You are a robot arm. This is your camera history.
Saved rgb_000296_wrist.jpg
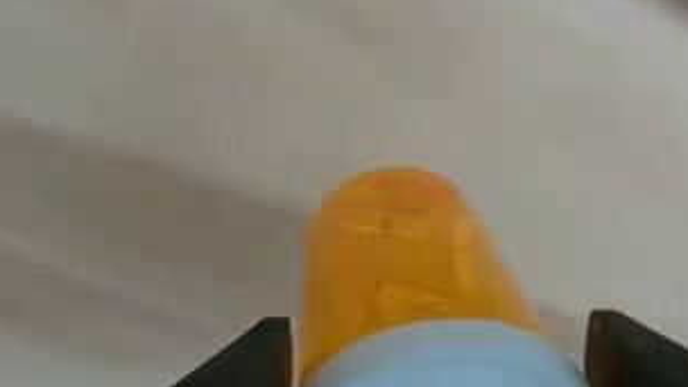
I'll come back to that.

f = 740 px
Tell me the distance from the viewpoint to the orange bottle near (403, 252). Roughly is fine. 12 cm
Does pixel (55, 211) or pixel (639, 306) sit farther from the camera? pixel (639, 306)
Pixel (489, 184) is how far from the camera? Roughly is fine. 20 cm
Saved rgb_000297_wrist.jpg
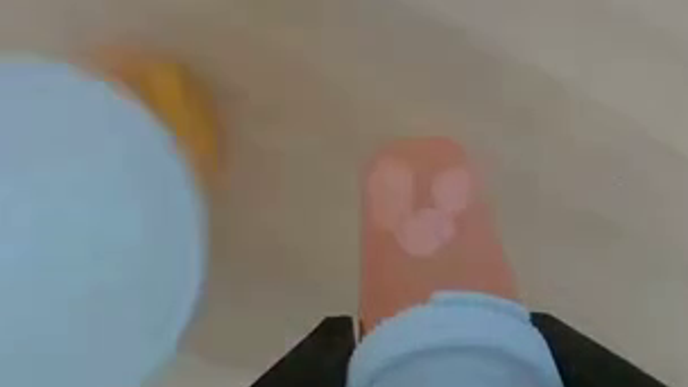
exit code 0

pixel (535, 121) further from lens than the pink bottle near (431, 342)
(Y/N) Y
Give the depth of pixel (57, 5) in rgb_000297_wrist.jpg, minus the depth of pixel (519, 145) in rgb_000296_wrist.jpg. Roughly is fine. -6 cm
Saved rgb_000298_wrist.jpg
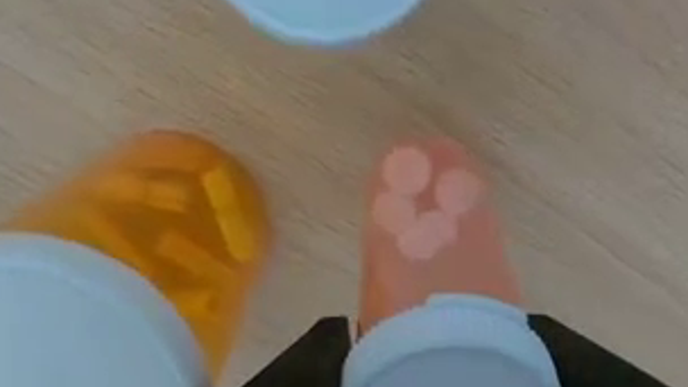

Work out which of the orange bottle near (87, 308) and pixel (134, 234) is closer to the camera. the orange bottle near (87, 308)
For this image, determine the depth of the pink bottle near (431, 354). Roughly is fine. 8 cm
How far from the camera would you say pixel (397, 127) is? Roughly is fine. 14 cm
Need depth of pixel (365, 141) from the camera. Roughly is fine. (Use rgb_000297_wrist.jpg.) 16 cm
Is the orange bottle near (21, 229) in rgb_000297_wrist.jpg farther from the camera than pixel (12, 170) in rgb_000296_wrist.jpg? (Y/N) N
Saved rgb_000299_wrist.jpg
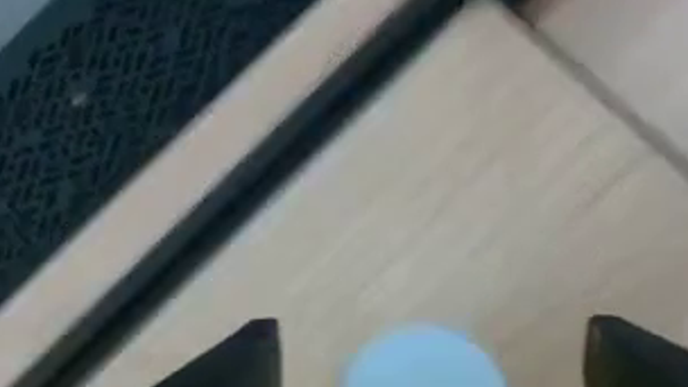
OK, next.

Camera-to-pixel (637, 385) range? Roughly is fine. 9 cm
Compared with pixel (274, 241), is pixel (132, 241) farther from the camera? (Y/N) Y
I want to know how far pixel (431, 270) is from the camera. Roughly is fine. 17 cm
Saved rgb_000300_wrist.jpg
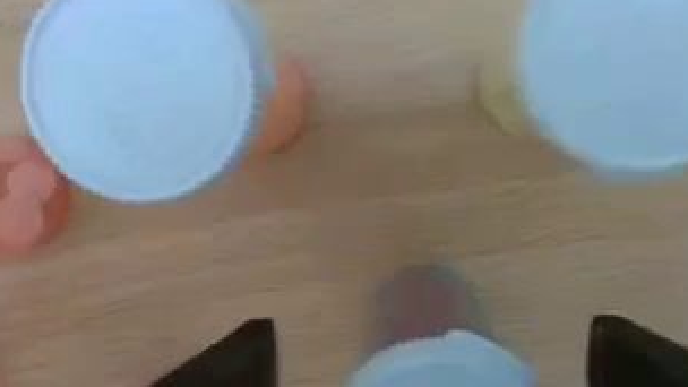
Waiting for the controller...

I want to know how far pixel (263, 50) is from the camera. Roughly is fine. 8 cm
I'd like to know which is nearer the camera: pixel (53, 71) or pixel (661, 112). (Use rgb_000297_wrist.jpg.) pixel (53, 71)
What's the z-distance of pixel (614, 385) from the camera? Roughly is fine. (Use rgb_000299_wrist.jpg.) 9 cm
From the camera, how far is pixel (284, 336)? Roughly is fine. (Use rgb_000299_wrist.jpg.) 17 cm
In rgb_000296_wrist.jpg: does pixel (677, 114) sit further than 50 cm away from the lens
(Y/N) N
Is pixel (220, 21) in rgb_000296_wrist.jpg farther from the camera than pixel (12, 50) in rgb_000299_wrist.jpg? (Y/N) N
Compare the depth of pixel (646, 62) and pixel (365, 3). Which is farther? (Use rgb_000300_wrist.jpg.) pixel (365, 3)
